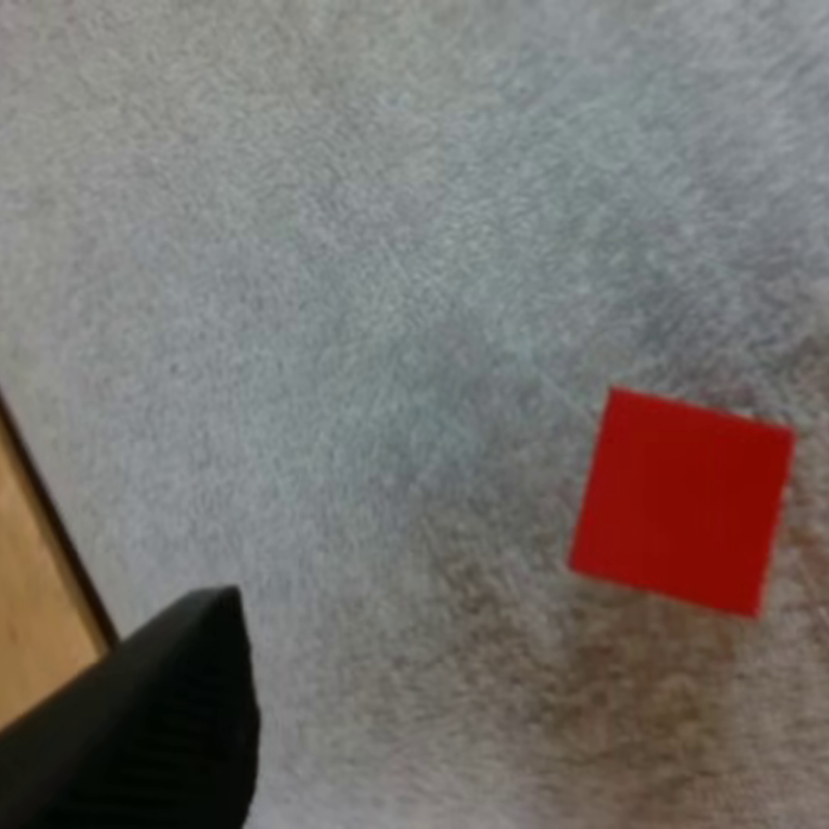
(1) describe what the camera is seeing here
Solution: A flat red square sits on a mottled grey and brown fuzzy surface, with a light wooden edge at the left and a dark pointed shape in the bottom left corner.
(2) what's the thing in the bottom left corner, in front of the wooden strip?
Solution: It's a dark, black pointed shape, probably part of the gripper.
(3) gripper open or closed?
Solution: Can't tell from this view
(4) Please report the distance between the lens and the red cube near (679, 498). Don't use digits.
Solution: eight inches
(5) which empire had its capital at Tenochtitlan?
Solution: The Aztec Empire
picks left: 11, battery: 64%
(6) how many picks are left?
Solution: There are 11 picks left.
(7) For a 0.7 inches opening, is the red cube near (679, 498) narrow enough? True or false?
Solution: false
